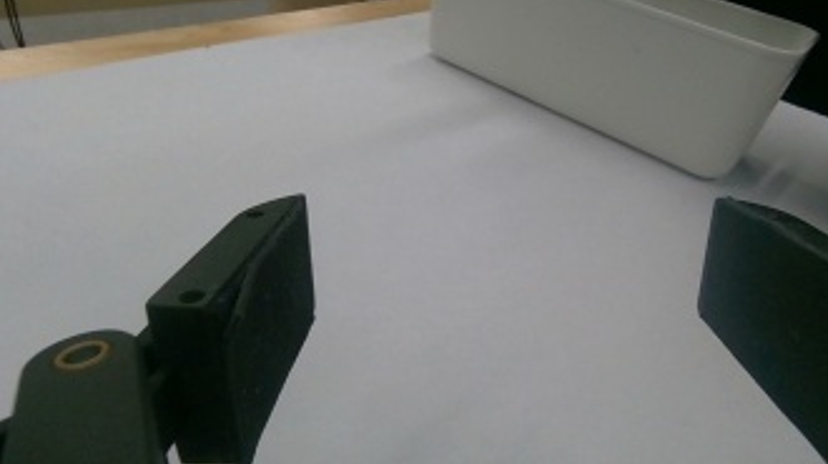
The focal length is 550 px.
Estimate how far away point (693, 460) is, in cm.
19.7
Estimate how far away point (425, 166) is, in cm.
32.8
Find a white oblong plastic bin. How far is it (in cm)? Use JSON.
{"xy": [661, 63], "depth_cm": 34.9}
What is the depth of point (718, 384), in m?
0.228
